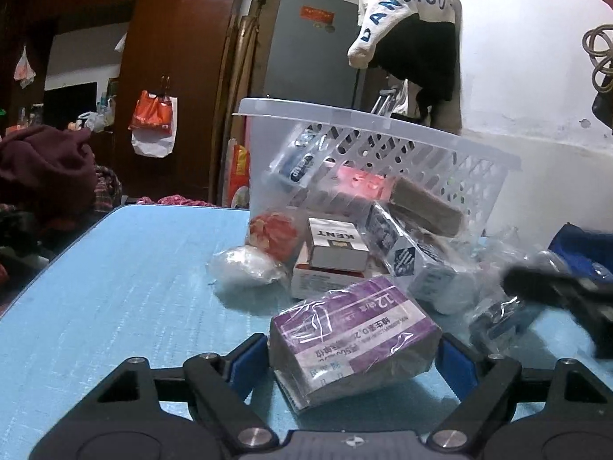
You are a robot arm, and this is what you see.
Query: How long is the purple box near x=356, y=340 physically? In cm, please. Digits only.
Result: 7.2
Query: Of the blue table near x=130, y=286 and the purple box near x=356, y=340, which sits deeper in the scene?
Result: blue table
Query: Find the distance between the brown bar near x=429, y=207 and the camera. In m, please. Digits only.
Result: 0.230
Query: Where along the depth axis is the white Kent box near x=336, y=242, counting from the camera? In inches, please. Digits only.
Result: 8.3
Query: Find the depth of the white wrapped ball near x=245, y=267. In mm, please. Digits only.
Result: 201
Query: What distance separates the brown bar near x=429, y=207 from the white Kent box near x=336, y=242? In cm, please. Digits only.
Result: 7.3
